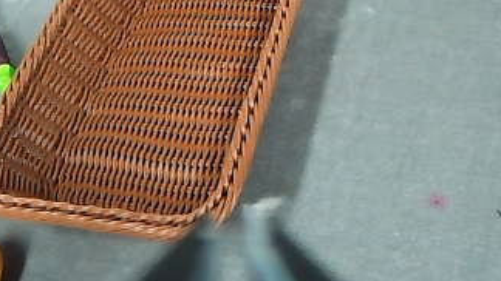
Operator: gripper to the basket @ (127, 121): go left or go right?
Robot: Left, judging by the image.
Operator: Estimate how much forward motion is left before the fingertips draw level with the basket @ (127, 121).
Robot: 14.2 inches forward.
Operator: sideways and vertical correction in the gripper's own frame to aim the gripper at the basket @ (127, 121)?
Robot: Move the gripper 3.4 inches left and 5.2 inches down.
